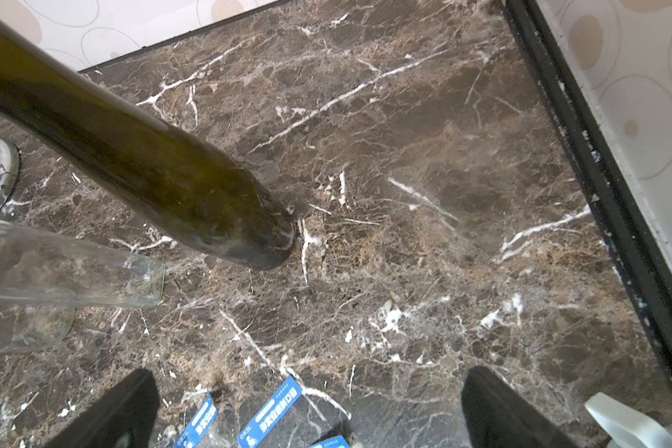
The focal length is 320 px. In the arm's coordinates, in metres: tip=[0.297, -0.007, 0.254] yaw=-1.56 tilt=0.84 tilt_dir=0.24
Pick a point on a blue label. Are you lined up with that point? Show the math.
Blue label: pixel (287, 393)
Spot straight below the gripper: (369, 346)
Gap right in the image ≈ -0.084 m
Gap up in the image ≈ -0.043 m
Image right, in the arm's axes = (cos(yaw), sin(yaw)) = (cos(-1.56), sin(-1.56)) = (0.011, -1.000)
Image up, in the arm's axes = (-sin(yaw), cos(yaw)) = (1.000, 0.011)
Move = gap right × image right + gap up × image up = -0.084 × (0.011, -1.000) + (-0.043) × (1.000, 0.011) = (-0.044, 0.084) m
New position = tip + move = (0.297, -0.007) + (-0.044, 0.084) = (0.253, 0.077) m
Distance to move = √((-0.044)² + 0.084²) = 0.095 m
Lined up (within 0.02 m)? 0.095 ≥ 0.02, so no
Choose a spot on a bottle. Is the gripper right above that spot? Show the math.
Bottle: pixel (177, 179)
Spot straight below the gripper: (369, 346)
Gap right in the image ≈ -0.091 m
Gap up in the image ≈ 0.091 m
Image right, in the arm's axes = (cos(yaw), sin(yaw)) = (cos(-1.56), sin(-1.56)) = (0.011, -1.000)
Image up, in the arm's axes = (-sin(yaw), cos(yaw)) = (1.000, 0.011)
Move = gap right × image right + gap up × image up = -0.091 × (0.011, -1.000) + 0.091 × (1.000, 0.011) = (0.090, 0.092) m
New position = tip + move = (0.297, -0.007) + (0.090, 0.092) = (0.387, 0.085) m
Distance to move = √(0.090² + 0.092²) = 0.129 m
Lined up (within 0.02 m)? 0.129 ≥ 0.02, so no
